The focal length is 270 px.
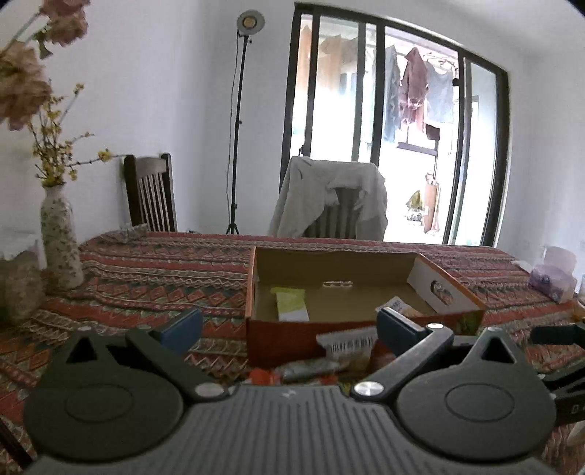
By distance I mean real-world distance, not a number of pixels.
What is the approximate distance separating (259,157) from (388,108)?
147.3cm

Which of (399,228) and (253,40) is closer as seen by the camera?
(253,40)

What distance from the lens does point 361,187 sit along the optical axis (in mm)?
1288

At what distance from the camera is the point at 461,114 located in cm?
202.2

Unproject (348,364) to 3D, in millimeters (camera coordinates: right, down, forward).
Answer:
(59, 124, 256)

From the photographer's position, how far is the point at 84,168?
56.0 cm

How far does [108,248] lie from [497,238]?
323.3 cm

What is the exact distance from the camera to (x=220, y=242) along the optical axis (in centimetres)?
70.6

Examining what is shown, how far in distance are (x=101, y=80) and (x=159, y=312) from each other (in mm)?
677

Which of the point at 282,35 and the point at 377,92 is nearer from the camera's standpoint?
the point at 282,35

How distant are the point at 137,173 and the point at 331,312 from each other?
775 mm

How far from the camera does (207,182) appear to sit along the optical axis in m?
1.936

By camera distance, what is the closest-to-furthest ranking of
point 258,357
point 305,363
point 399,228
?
point 305,363 → point 258,357 → point 399,228

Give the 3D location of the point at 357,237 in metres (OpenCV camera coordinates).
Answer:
(0.337, -0.031, 1.350)

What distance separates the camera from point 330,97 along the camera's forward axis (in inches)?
80.17

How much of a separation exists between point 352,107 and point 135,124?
1.784 meters

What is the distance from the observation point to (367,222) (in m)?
1.317

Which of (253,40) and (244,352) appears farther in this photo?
(253,40)

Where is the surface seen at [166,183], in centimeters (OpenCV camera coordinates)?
(-56.0, -27.0, 113.4)

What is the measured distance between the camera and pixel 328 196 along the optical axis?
1308 millimetres

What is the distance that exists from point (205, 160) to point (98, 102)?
1.352 metres

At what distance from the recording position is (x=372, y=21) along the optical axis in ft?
5.570

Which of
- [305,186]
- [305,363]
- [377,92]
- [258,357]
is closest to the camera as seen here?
[305,363]
